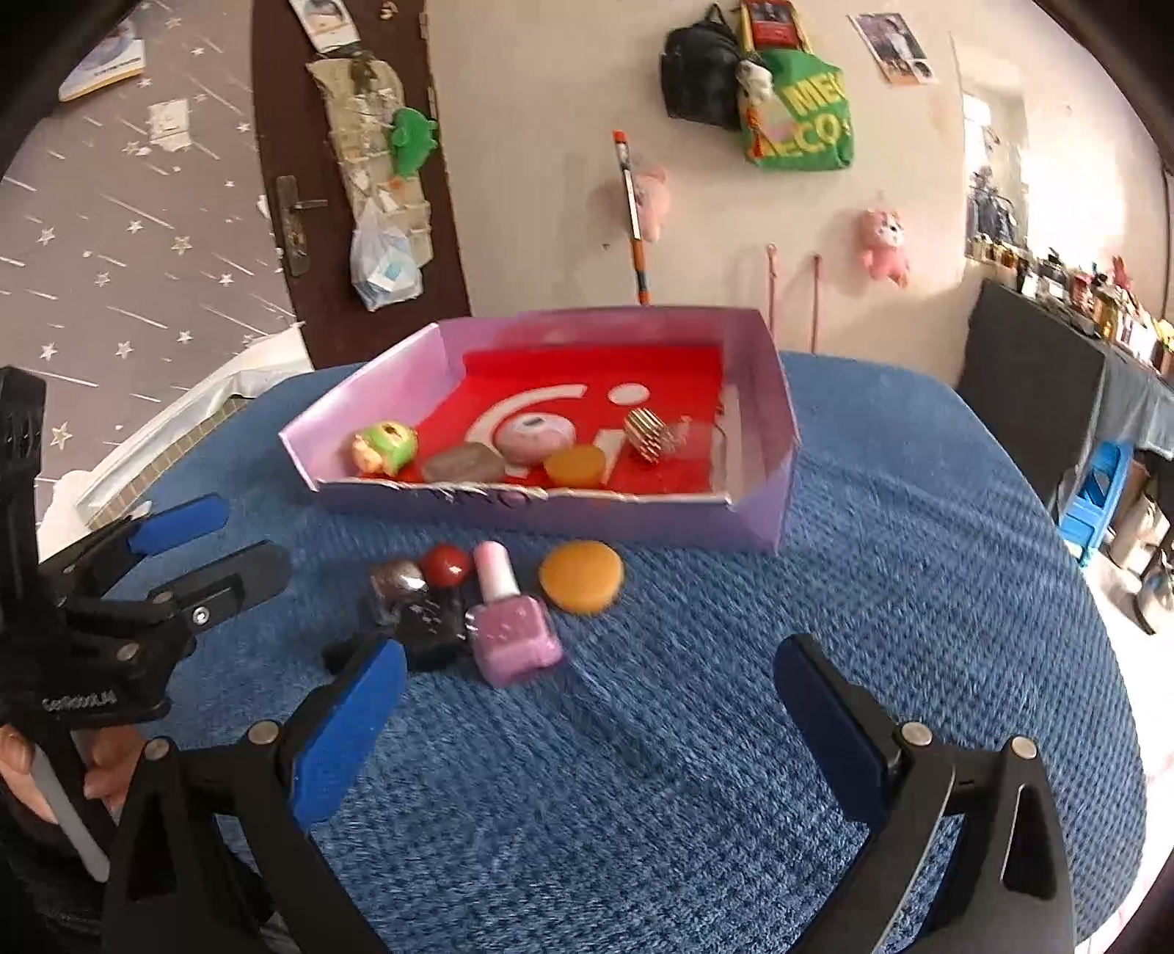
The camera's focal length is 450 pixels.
Side to side, the width of the red ball is about 2.5 centimetres.
In the real scene, the pink nail polish bottle at pixel (507, 624) and the red ball at pixel (445, 563) are separated by 5.3 centimetres, point to point.
Looking at the red ball and the pink nail polish bottle, the camera sits closer to the pink nail polish bottle.
Measured point to point, the orange disc at pixel (580, 577) and the whole table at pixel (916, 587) are 17.3 centimetres apart.
The camera is separated from the orange disc by 20.2 centimetres.
